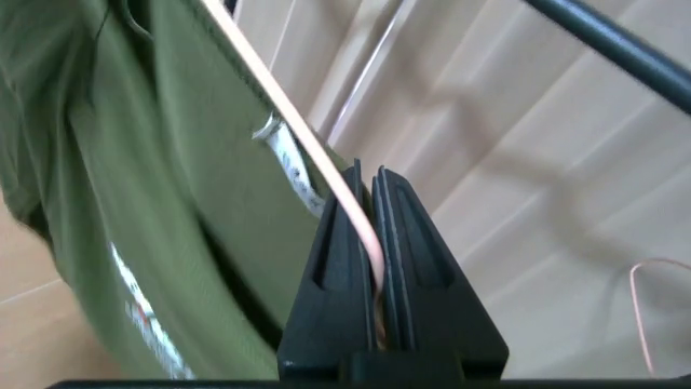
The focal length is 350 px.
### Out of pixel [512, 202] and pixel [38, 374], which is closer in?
pixel [512, 202]

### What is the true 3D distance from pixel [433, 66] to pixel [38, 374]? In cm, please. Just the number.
108.5

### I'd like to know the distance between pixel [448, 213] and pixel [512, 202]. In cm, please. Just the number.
12.1

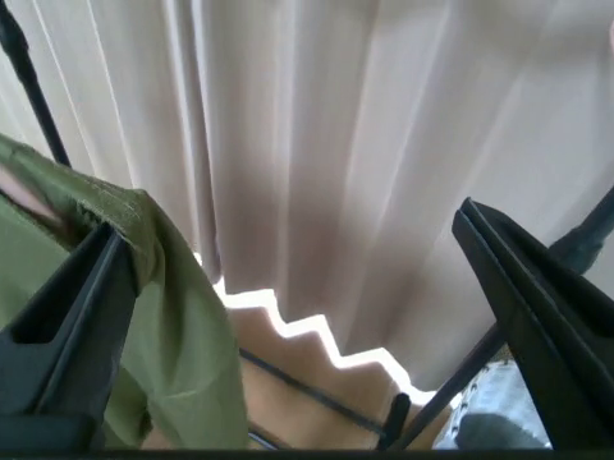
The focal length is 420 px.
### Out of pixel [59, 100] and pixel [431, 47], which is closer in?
pixel [431, 47]

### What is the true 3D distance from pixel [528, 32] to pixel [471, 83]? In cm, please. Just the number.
8.4

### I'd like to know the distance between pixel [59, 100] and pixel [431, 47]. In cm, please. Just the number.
74.9

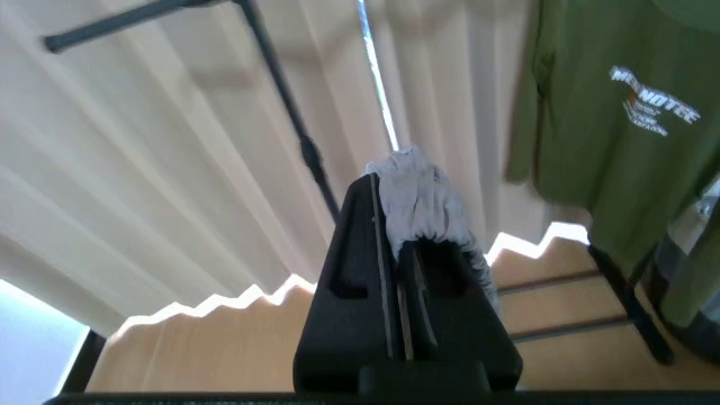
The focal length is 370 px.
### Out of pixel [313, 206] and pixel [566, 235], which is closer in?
pixel [313, 206]

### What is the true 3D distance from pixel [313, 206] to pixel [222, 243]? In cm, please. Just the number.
36.0

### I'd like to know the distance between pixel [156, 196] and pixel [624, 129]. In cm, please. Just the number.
110.6

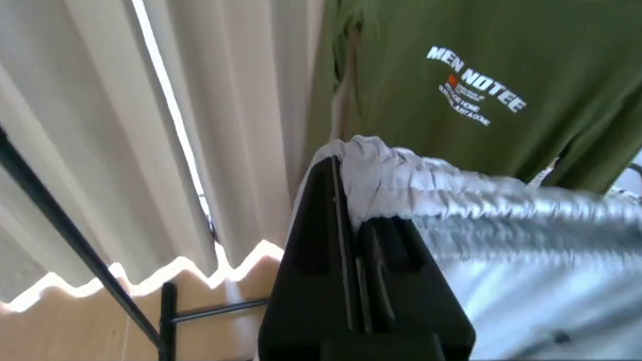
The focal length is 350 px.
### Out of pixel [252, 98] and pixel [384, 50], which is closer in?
pixel [384, 50]

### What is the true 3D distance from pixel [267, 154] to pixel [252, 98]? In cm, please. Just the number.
15.2

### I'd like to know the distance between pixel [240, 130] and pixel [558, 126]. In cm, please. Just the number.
58.7

